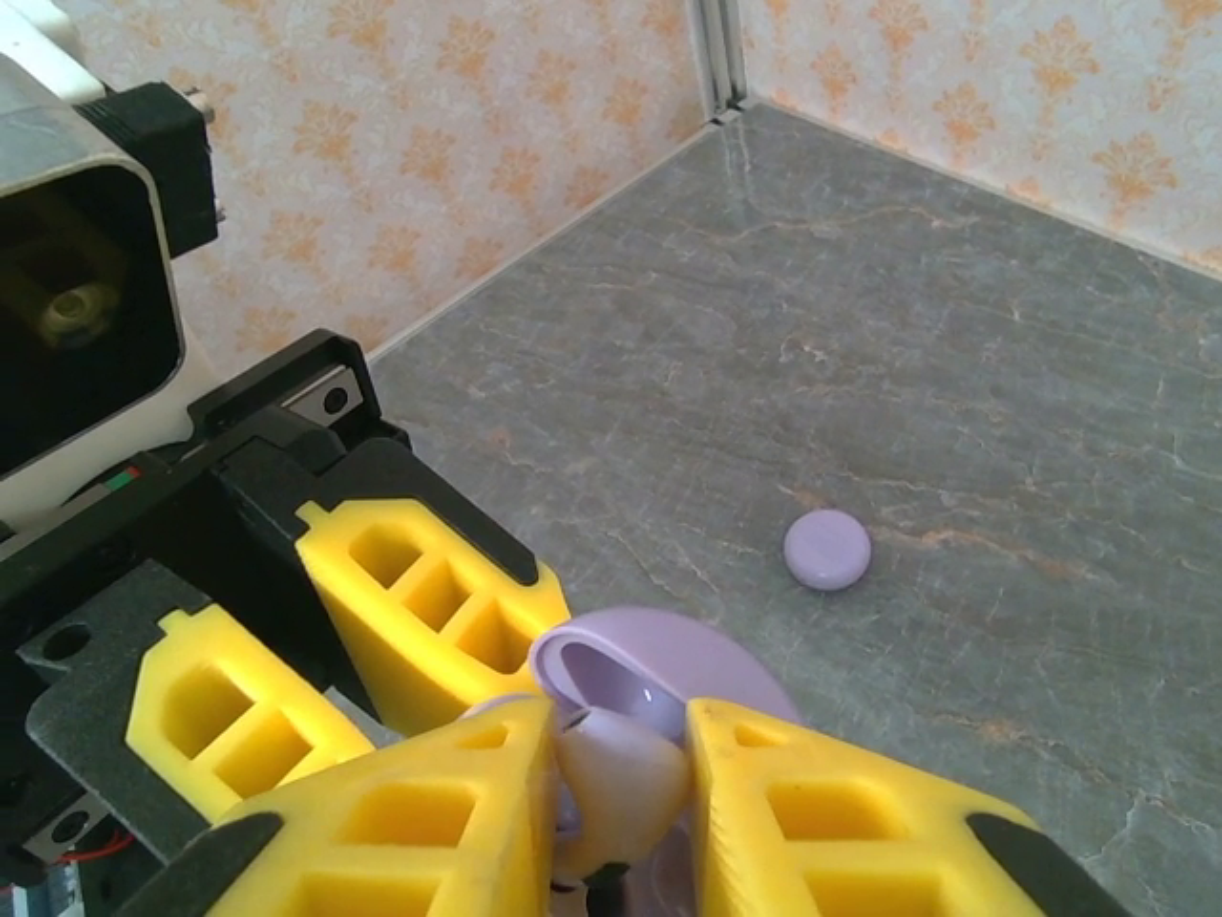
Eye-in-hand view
Verify: width of the lilac earbud > 2.7 cm? Answer yes or no. -> No.
